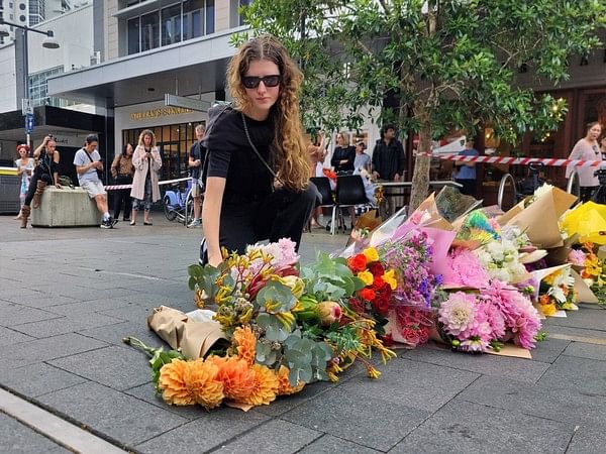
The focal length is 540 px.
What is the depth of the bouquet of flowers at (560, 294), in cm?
366.0
